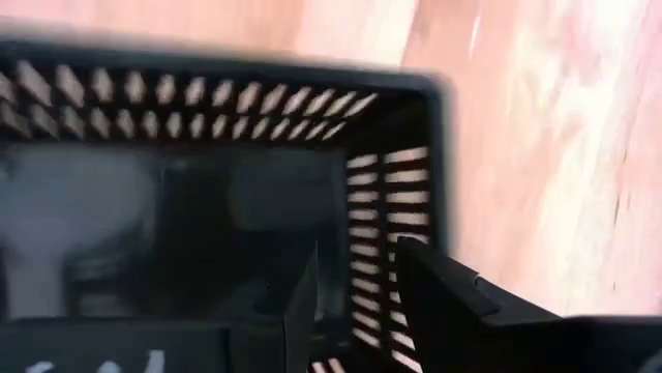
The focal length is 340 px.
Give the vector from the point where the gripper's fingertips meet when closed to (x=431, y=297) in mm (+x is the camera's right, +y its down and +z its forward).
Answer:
(14, 7, -31)

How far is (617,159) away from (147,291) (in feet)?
0.66

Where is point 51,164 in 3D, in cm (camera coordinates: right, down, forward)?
(-10.6, -1.0, 12.7)

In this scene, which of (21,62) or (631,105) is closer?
(21,62)

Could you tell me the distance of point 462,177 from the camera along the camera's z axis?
0.462 feet

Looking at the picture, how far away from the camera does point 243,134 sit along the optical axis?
0.13m

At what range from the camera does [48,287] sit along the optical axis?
0.13 metres

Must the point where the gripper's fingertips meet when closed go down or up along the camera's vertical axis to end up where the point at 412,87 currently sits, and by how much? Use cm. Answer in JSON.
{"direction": "up", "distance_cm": 4.9}

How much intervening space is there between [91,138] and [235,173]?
54 millimetres

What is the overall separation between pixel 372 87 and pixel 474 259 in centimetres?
8.8

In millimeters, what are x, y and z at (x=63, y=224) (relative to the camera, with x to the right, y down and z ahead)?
(-102, 14, 129)

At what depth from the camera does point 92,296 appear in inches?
5.11

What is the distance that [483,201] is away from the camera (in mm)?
141

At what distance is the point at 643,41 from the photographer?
5.56 inches

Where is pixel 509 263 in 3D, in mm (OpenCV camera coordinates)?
(77, 31, 141)

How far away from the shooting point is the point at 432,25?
141 mm

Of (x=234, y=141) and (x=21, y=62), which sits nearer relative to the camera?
(x=21, y=62)

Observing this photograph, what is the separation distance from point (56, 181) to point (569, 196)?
8.17 inches

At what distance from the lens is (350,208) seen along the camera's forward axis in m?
0.14

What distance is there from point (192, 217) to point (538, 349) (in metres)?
0.12

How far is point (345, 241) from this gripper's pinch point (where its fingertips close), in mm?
32

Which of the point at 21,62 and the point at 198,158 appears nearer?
the point at 21,62

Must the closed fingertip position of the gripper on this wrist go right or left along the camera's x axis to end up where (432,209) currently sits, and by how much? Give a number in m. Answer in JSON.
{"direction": "right", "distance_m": 0.021}

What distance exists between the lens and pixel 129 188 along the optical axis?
13.1cm

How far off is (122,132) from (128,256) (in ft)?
0.16
